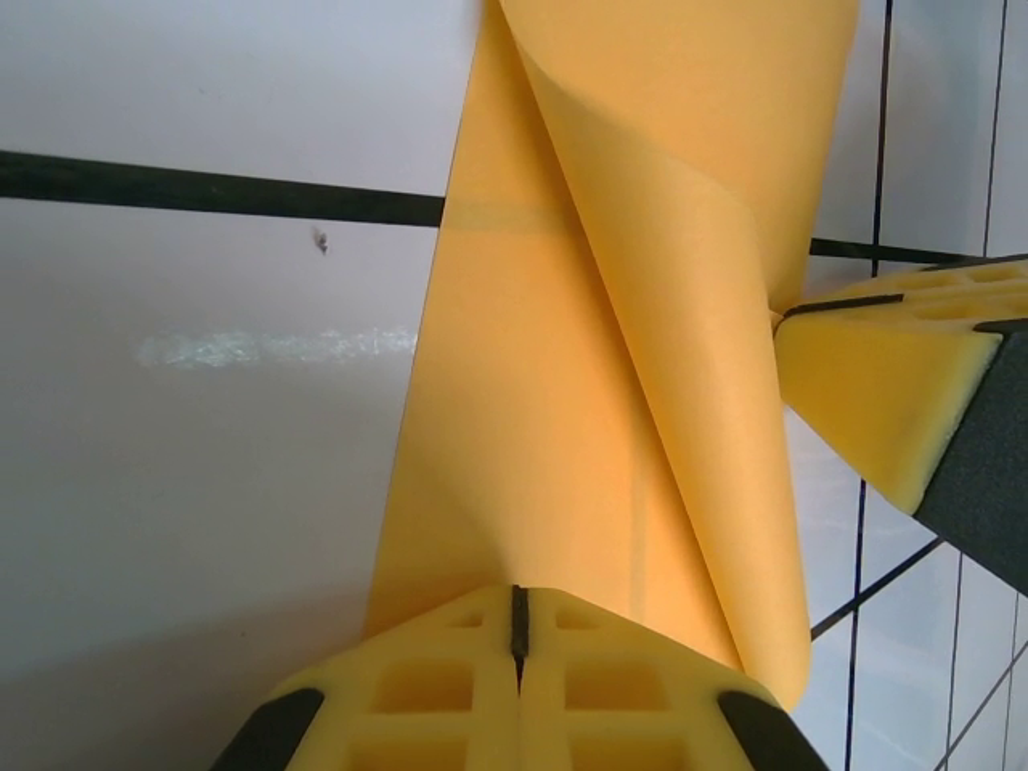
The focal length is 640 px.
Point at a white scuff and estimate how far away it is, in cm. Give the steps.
Pixel: (219, 349)
Opposite edges: (137, 353), (414, 343)
Size in pixels = √((414 − 137)² + (353 − 343)²) = 277 px
Actual size ≈ 3.1 cm
Distance = focal length × actual size ÷ size in pixels = 640 × 3.1 ÷ 277 = 7.2 cm
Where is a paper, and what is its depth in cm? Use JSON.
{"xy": [590, 450], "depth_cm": 10.5}
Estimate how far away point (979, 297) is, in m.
0.117
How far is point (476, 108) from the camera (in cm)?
8.5
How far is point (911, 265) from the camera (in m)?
0.189
